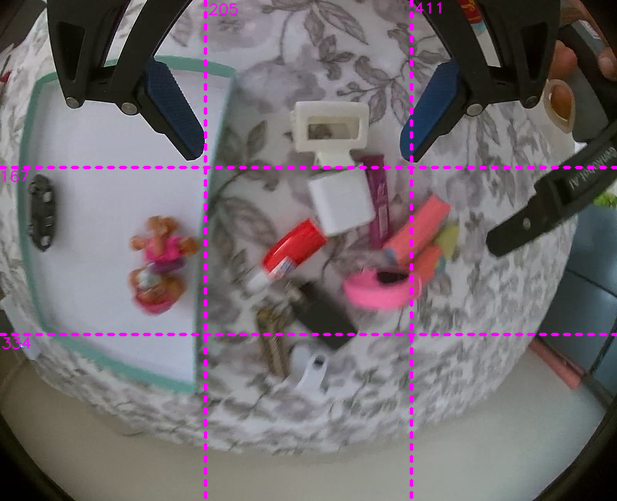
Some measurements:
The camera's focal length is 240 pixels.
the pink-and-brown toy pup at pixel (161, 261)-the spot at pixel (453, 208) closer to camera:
pink-and-brown toy pup at pixel (161, 261)
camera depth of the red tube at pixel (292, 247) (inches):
6.9
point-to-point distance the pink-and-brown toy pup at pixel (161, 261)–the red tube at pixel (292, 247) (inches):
3.8
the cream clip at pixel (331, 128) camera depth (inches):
6.8
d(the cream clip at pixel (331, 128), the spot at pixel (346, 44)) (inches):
3.2
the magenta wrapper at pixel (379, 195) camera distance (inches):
7.3
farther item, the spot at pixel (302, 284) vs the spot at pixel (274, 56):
spot at pixel (302, 284)
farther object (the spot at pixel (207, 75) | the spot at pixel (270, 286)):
spot at pixel (270, 286)
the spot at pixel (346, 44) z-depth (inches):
6.1
